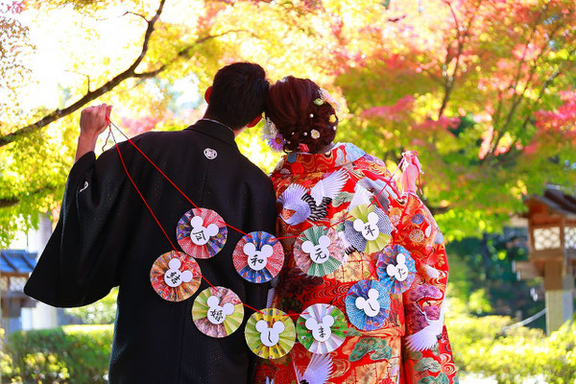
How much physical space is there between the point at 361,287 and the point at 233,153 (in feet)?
1.96

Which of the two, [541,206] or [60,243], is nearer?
[60,243]

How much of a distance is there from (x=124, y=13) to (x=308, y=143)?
208 centimetres

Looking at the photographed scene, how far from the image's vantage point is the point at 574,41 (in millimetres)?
6465

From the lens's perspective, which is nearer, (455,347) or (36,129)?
(36,129)

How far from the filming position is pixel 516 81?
6.82 metres

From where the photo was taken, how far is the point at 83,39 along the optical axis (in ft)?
13.5

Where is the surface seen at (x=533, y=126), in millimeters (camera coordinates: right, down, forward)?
(2493, -668, 7324)

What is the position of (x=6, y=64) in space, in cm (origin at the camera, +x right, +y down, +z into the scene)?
(-139, -63, 355)

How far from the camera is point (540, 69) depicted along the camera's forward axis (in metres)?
6.79

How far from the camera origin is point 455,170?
6.62m

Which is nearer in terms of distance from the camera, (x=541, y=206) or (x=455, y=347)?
(x=455, y=347)

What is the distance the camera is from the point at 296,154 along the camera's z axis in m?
2.42

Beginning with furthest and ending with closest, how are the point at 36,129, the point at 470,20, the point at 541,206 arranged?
the point at 541,206, the point at 470,20, the point at 36,129

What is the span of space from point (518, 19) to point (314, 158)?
4761 mm

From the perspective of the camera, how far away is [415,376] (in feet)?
7.75

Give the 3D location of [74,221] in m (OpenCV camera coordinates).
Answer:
(-0.65, 0.09, 2.18)

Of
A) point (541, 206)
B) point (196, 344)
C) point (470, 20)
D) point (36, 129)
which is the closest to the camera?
point (196, 344)

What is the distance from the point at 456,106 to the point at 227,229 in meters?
5.49

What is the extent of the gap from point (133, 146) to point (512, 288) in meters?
16.9

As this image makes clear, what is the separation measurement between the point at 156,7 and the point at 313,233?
234 centimetres

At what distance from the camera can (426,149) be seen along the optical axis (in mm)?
6465

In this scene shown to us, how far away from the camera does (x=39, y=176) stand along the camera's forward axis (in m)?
3.95
